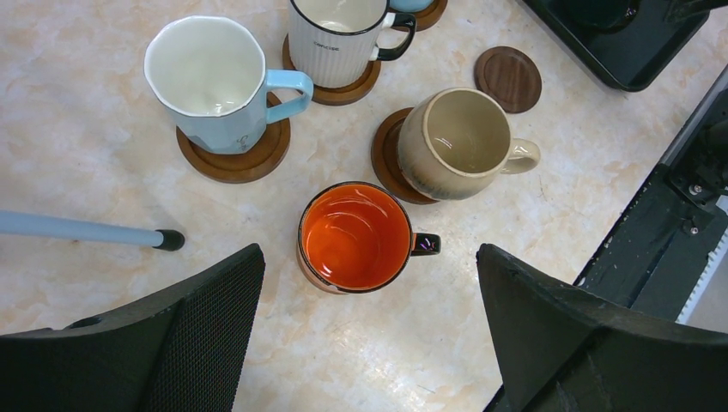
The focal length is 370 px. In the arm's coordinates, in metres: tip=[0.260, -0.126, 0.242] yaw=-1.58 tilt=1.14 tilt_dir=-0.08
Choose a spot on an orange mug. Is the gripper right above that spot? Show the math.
Orange mug: pixel (360, 242)
Going straight down, the gripper lands at: (335, 284)
Offset right in the image ~ 0.023 m
Offset up in the image ~ 0.040 m
Image right, in the arm's axes = (cos(yaw), sin(yaw)) = (cos(-1.58), sin(-1.58)) = (-0.009, -1.000)
Image up, in the arm's axes = (-sin(yaw), cos(yaw)) = (1.000, -0.009)
Move = offset right * image right + offset up * image up = 0.023 * (-0.009, -1.000) + 0.040 * (1.000, -0.009) = (0.040, -0.023) m
Goal = tip + move = (0.260, -0.126) + (0.040, -0.023) = (0.300, -0.149) m
Distance to move = sqrt(0.040**2 + (-0.023)**2) = 0.046 m
Lined up (within 0.02 m)? 0.046 >= 0.02, so no
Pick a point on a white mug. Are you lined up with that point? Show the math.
White mug: pixel (335, 26)
Going straight down, the gripper lands at: (335, 284)
Offset right in the image ~ -0.013 m
Offset up in the image ~ 0.225 m
Image right, in the arm's axes = (cos(yaw), sin(yaw)) = (cos(-1.58), sin(-1.58)) = (-0.009, -1.000)
Image up, in the arm's axes = (-sin(yaw), cos(yaw)) = (1.000, -0.009)
Move = offset right * image right + offset up * image up = -0.013 * (-0.009, -1.000) + 0.225 * (1.000, -0.009) = (0.225, 0.011) m
Goal = tip + move = (0.260, -0.126) + (0.225, 0.011) = (0.485, -0.115) m
Distance to move = sqrt(0.225**2 + 0.011**2) = 0.225 m
Lined up (within 0.02 m)? 0.225 >= 0.02, so no
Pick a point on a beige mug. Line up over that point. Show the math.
Beige mug: pixel (458, 148)
Going straight down, the gripper lands at: (335, 284)
Offset right in the image ~ 0.121 m
Offset up in the image ~ 0.138 m
Image right, in the arm's axes = (cos(yaw), sin(yaw)) = (cos(-1.58), sin(-1.58)) = (-0.009, -1.000)
Image up, in the arm's axes = (-sin(yaw), cos(yaw)) = (1.000, -0.009)
Move = offset right * image right + offset up * image up = 0.121 * (-0.009, -1.000) + 0.138 * (1.000, -0.009) = (0.137, -0.122) m
Goal = tip + move = (0.260, -0.126) + (0.137, -0.122) = (0.397, -0.248) m
Distance to move = sqrt(0.137**2 + (-0.122)**2) = 0.183 m
Lined up before moving (within 0.02 m)? 0.183 >= 0.02, so no
